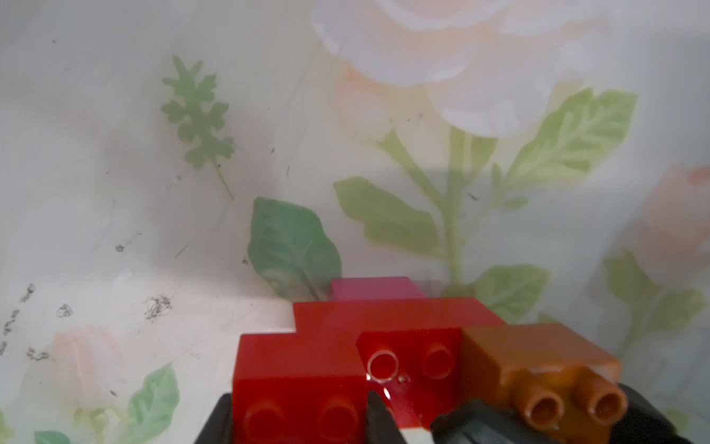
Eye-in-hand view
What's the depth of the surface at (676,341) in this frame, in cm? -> The camera is 18.4 centimetres from the surface at (676,341).
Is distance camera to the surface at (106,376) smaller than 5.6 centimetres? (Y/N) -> N
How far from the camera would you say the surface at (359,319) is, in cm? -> Maybe 10.9 centimetres.
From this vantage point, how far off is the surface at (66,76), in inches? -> Looks like 4.2 inches.
